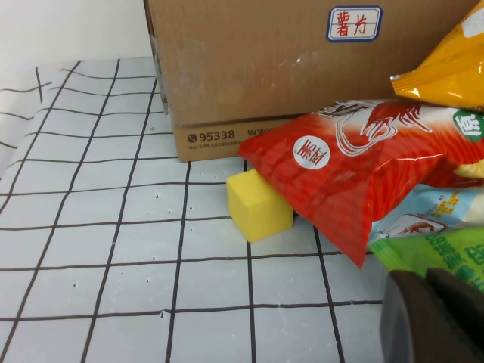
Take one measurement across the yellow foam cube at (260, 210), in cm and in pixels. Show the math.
Real size ≈ 4.6 cm
Edge pixels: (245, 171), (270, 235)
Size in pixels = √((270 − 245)² + (235 − 171)²) = 69 px
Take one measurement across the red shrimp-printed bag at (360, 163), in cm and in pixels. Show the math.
Real size ≈ 9.9 cm
Edge pixels: (295, 209), (443, 108)
Size in pixels = √((443 − 295)² + (209 − 108)²) = 179 px
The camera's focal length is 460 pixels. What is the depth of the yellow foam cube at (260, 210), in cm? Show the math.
Distance = focal length × real size ÷ size in pixels = 460 × 4.6 ÷ 69 = 30.7 cm
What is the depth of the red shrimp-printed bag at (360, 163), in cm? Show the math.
Distance = focal length × real size ÷ size in pixels = 460 × 9.9 ÷ 179 = 25.4 cm
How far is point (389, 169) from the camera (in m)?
0.227
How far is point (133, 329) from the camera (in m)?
0.261
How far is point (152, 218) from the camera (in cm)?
33.2
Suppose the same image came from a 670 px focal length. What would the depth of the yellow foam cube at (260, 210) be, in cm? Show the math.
Distance = focal length × real size ÷ size in pixels = 670 × 4.6 ÷ 69 = 44.7 cm
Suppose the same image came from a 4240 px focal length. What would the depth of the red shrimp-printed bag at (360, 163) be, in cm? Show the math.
Distance = focal length × real size ÷ size in pixels = 4240 × 9.9 ÷ 179 = 234.5 cm
